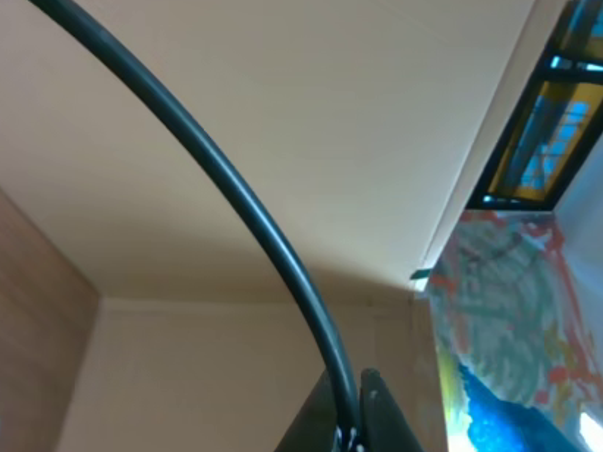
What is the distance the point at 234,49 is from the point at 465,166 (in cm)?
37.2

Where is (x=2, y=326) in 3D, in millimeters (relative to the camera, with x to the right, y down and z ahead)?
(-481, 163, 830)

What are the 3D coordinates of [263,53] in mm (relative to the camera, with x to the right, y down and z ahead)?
(-42, -196, 548)

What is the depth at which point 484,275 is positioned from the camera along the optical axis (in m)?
2.756

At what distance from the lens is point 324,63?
554 millimetres

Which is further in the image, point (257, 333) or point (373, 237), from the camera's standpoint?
point (257, 333)

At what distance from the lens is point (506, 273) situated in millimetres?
2753

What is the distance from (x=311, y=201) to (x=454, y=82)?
314mm

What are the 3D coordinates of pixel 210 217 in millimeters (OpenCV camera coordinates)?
(-152, -14, 839)

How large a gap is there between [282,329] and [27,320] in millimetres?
479

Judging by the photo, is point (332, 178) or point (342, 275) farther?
point (342, 275)

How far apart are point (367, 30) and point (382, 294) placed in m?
0.697

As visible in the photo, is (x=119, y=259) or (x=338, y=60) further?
(x=119, y=259)

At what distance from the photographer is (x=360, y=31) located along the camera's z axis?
1.687 ft

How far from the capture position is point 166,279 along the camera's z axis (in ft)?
3.448

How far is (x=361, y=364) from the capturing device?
1028mm

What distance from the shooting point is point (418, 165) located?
0.700 metres

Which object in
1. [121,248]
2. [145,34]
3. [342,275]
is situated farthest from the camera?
[342,275]

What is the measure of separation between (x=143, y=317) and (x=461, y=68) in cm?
87.3

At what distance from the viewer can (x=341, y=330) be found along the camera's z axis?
107.1 cm

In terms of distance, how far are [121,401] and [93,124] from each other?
0.612 m

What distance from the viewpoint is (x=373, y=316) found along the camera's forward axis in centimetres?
108.7

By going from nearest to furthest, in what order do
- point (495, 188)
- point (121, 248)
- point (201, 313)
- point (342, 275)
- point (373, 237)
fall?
point (373, 237) < point (121, 248) < point (342, 275) < point (201, 313) < point (495, 188)
